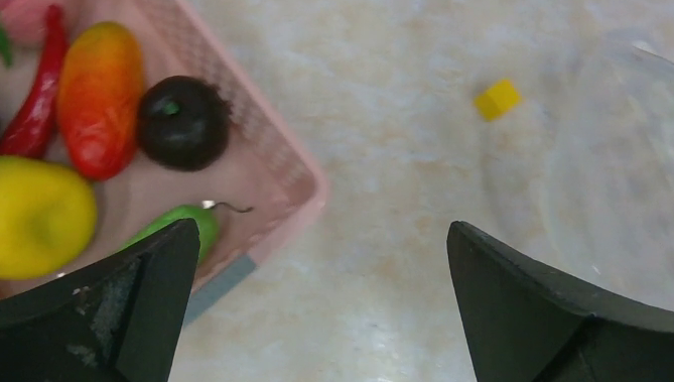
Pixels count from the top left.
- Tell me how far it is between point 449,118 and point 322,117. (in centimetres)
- Going straight from point 449,118 to point 322,117 covers 11.5 centimetres.
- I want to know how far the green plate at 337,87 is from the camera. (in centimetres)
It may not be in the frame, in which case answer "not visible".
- not visible
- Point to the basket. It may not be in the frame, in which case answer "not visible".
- 267,137
